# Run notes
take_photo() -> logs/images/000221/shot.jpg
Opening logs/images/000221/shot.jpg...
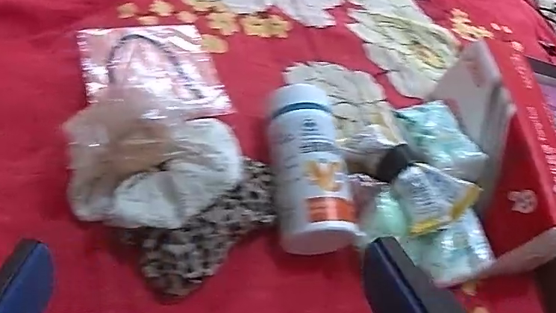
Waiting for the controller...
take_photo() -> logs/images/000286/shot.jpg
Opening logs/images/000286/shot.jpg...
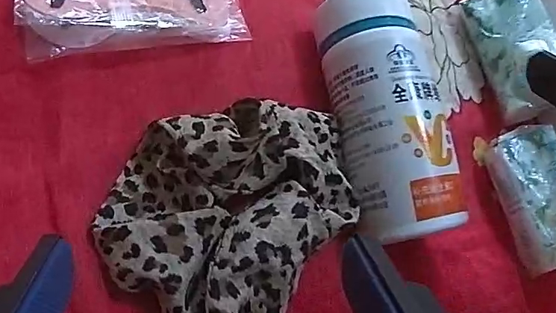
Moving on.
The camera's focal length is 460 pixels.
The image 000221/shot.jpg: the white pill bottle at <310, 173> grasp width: 4.8 centimeters
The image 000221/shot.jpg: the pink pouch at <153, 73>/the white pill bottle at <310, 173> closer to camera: The white pill bottle
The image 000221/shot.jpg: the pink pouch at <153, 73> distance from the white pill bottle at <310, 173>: 12.9 centimeters
